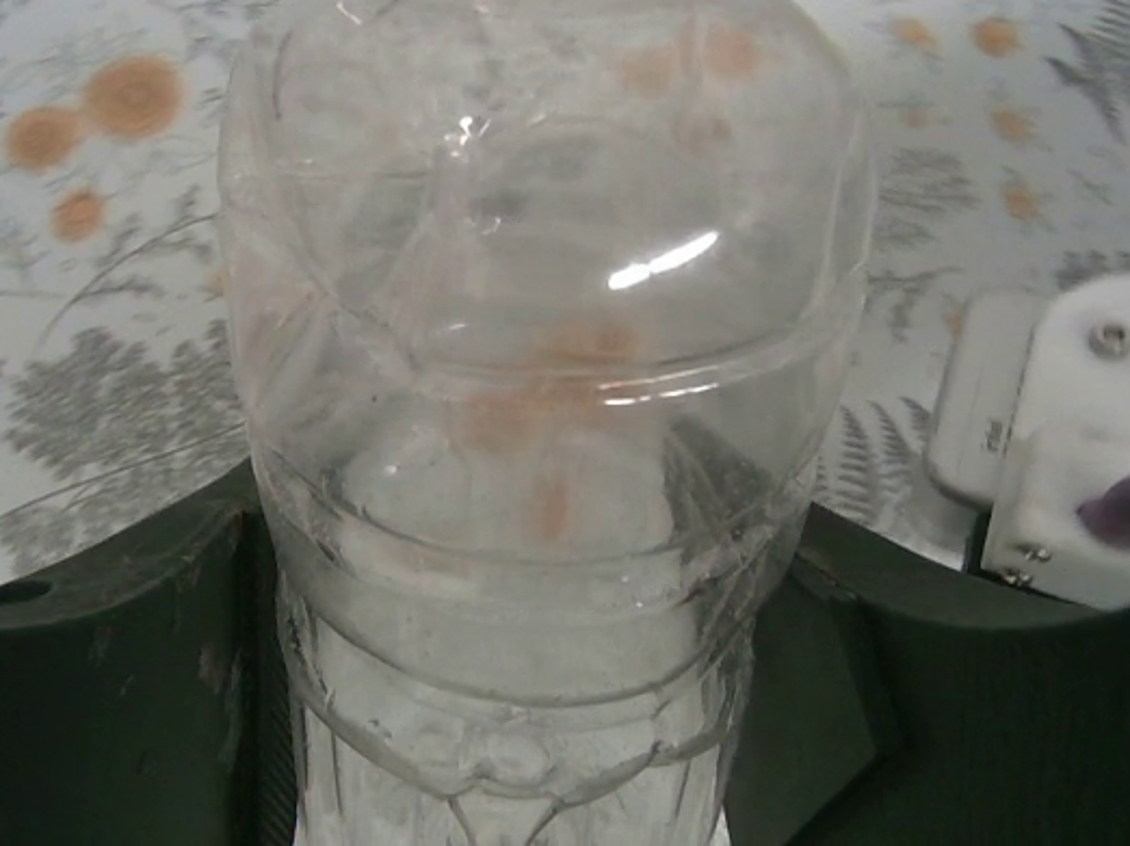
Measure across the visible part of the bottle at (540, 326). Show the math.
Physical size ≈ 24.8 cm
Edges: (230, 326), (853, 326)
Apparent size = 853 − 230 = 623 px
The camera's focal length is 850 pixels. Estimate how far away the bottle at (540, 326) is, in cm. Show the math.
Depth = focal length × physical size ÷ apparent size = 850 × 24.8 ÷ 623 = 33.8 cm
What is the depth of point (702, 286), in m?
0.332
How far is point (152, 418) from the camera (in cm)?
32.3
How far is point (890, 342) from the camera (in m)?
0.340
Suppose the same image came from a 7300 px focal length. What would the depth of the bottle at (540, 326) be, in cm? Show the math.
Depth = focal length × physical size ÷ apparent size = 7300 × 24.8 ÷ 623 = 290.6 cm
